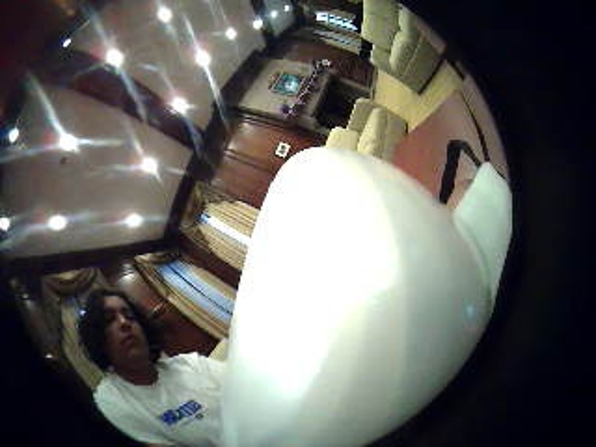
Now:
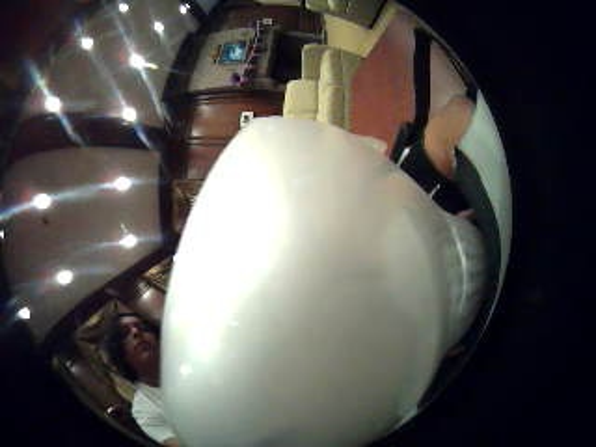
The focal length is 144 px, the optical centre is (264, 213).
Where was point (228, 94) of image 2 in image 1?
[272, 121]
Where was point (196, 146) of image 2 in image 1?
[229, 158]
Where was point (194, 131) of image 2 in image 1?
[232, 144]
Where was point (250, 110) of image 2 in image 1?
[288, 143]
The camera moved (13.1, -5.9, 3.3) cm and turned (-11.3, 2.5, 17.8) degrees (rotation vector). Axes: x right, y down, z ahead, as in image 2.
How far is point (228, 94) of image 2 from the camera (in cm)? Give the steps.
Match in image 1: (272, 121)
Lens distortion: too large to triangulate
Depth by eye ≈ 297.4 cm
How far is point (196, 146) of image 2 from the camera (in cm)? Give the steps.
Match in image 1: (229, 158)
Lens distortion: too large to triangulate
Depth by eye ≈ 355.7 cm
